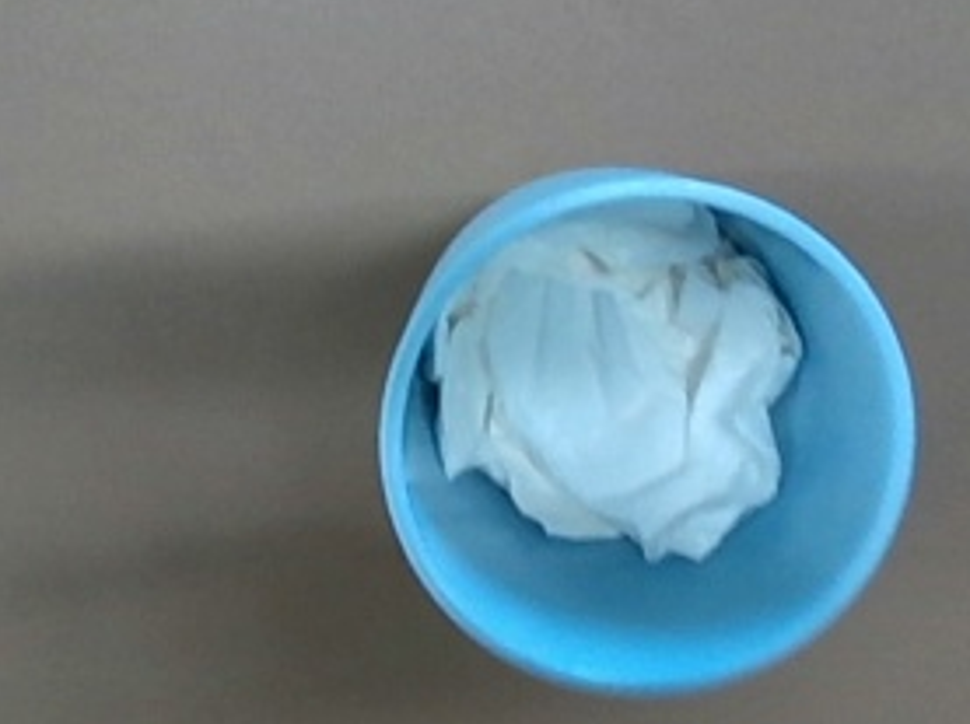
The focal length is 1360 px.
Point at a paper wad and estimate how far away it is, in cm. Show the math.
Position in the image: (618, 386)
Opposite edges: (585, 539), (641, 204)
Apparent span = sqrt((641 - 585)^2 + (539 - 204)^2) = 340 px
Actual span ≈ 6.4 cm
Depth = focal length * actual span / apparent span = 1360 * 6.4 / 340 = 25.6 cm
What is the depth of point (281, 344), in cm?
30.0
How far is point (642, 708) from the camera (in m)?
0.32
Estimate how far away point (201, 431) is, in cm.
30.3
